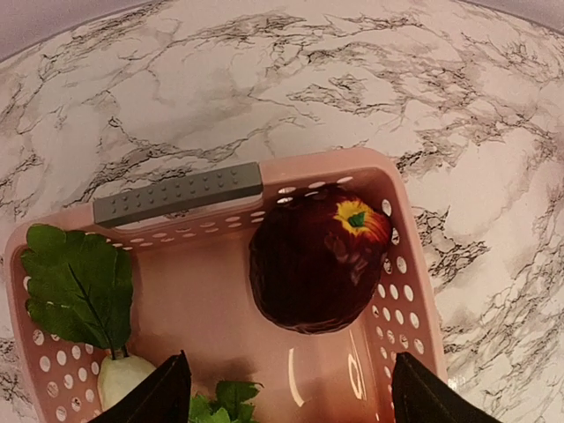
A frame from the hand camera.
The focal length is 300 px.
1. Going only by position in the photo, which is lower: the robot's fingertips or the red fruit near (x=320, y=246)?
the robot's fingertips
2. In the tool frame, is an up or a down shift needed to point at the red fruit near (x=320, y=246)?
up
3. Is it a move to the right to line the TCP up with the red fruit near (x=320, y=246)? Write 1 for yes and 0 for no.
1
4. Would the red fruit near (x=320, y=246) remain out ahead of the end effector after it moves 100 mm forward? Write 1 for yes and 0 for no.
0
